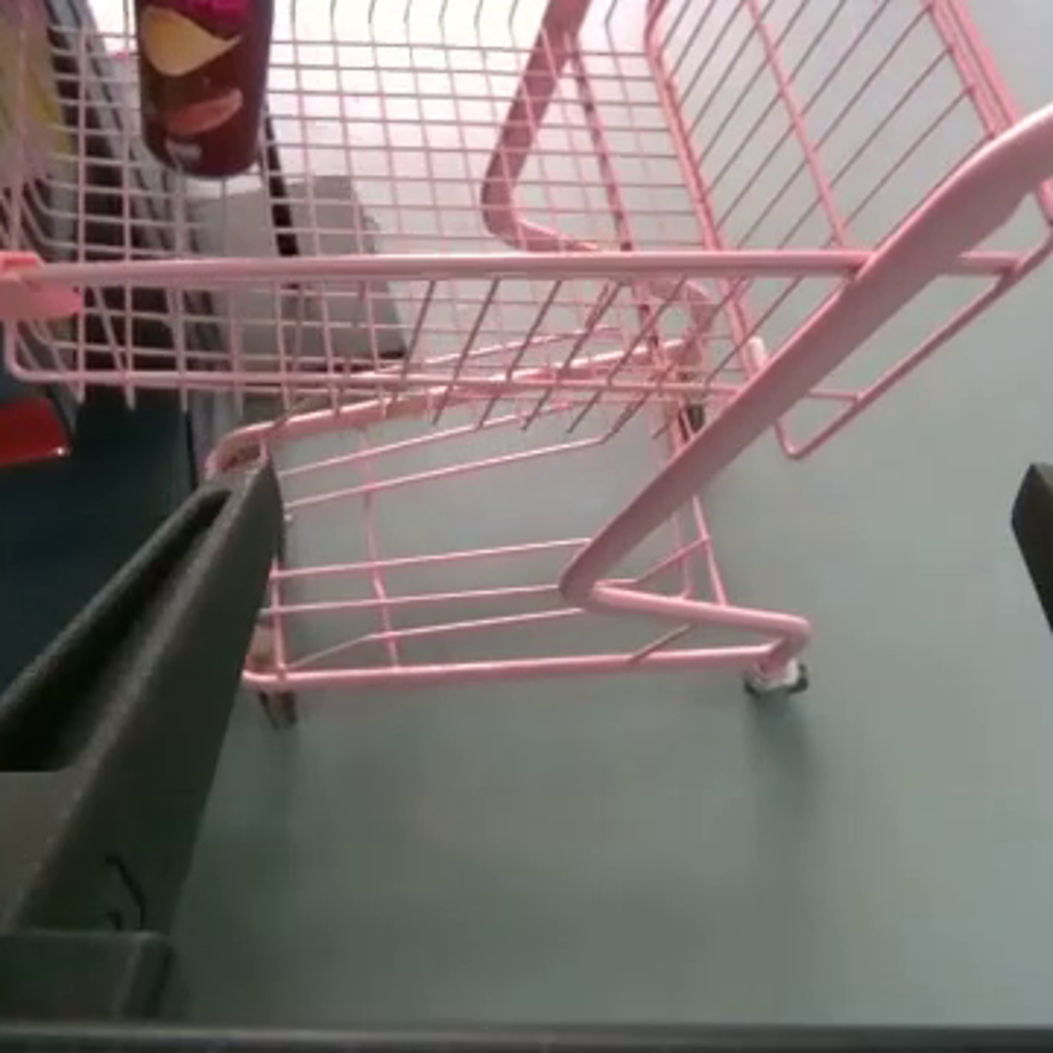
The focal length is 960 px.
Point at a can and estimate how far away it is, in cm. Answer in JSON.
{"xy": [203, 83], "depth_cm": 49.7}
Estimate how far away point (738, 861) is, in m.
1.059
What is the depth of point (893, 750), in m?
1.142
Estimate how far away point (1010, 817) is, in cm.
113.6
